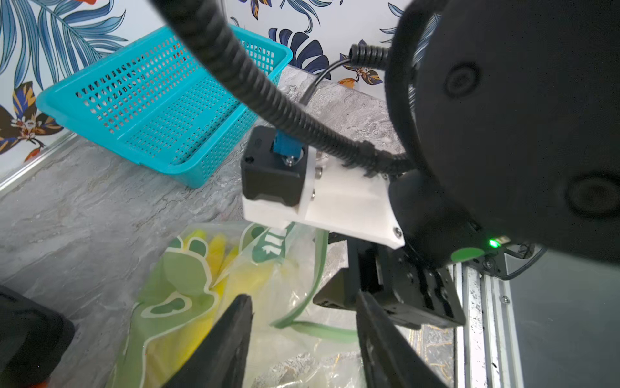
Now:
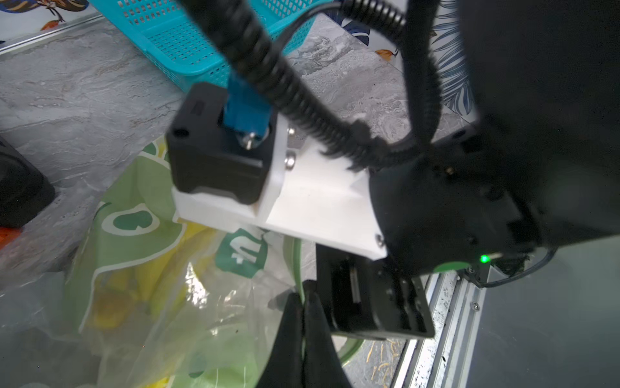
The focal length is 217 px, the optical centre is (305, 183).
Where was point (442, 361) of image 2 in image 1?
[493, 368]
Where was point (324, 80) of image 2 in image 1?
hidden
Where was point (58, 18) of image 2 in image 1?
[39, 145]
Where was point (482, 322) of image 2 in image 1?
[516, 314]
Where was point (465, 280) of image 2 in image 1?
[487, 276]
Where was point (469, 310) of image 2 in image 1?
[500, 305]
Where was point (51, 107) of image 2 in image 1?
[51, 237]
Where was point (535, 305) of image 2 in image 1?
[556, 278]
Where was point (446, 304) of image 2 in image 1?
[478, 306]
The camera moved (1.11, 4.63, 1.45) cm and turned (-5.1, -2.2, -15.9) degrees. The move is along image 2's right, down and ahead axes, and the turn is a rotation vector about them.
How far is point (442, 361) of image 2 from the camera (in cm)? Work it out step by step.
In image 1: (493, 368)
Lens distortion: small, but non-square pixels can throw off triangulation
Depth ≈ 29.7 cm
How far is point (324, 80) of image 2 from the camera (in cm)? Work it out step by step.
In image 1: hidden, so can't triangulate
Depth ≈ 46.6 cm
